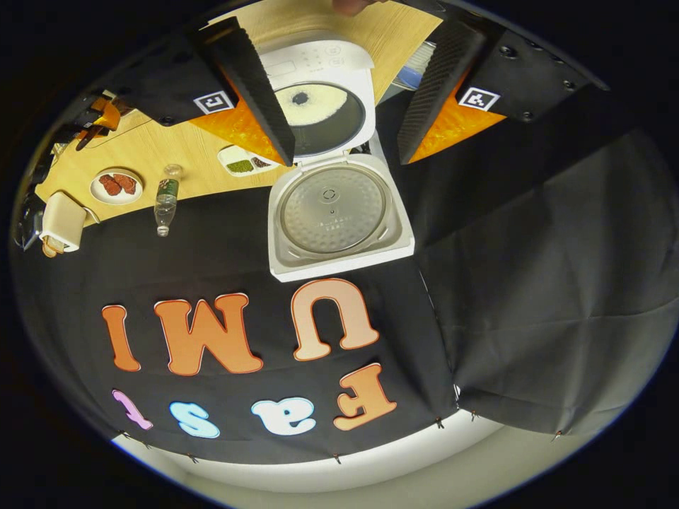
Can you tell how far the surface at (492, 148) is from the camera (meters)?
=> approx. 0.468 m
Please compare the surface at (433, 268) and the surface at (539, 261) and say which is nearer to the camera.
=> the surface at (539, 261)
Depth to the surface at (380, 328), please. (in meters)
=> approx. 0.881 m
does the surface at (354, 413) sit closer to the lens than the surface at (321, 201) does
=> no
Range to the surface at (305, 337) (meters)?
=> approx. 0.734 m
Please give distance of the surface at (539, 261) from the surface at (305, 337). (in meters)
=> approx. 0.770 m
